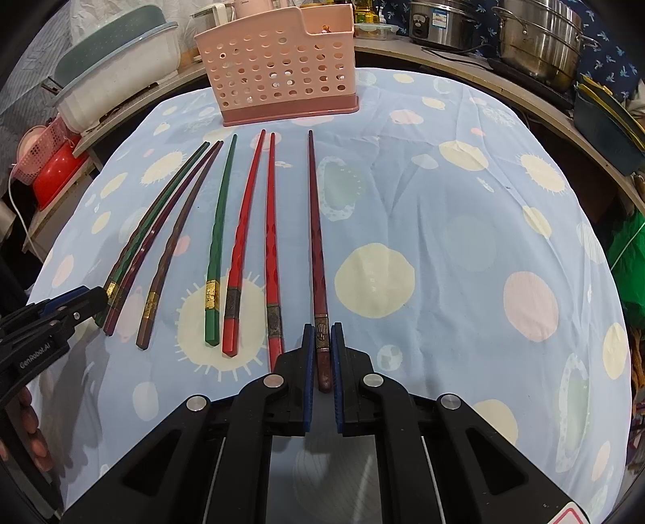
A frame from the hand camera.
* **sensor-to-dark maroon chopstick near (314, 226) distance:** 163 millimetres
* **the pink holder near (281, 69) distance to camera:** 208 millimetres
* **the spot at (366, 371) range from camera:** 85 millimetres
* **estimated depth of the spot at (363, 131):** 226 millimetres
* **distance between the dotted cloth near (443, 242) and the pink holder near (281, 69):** 248 millimetres
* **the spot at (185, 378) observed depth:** 117 millimetres
